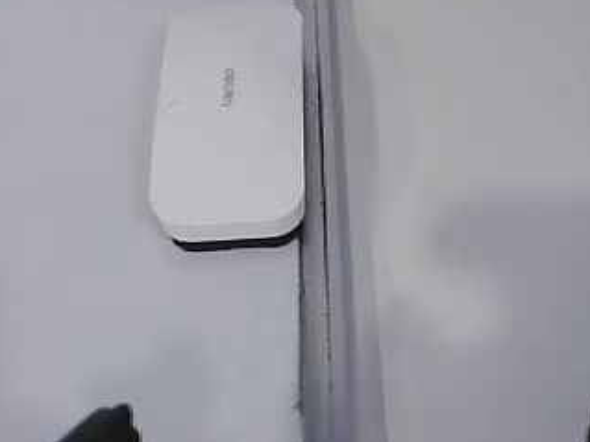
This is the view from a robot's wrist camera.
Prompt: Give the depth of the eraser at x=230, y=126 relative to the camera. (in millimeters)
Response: ~377 millimeters

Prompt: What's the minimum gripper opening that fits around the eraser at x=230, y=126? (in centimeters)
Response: ~6.2 centimeters

